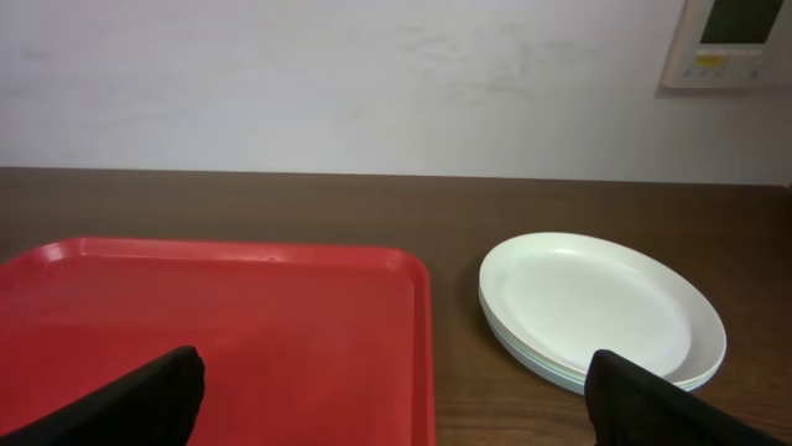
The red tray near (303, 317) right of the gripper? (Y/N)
N

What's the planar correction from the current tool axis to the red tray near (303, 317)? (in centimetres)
7.8 left, then 14.7 down

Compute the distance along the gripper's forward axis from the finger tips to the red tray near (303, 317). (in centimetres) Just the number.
20.7

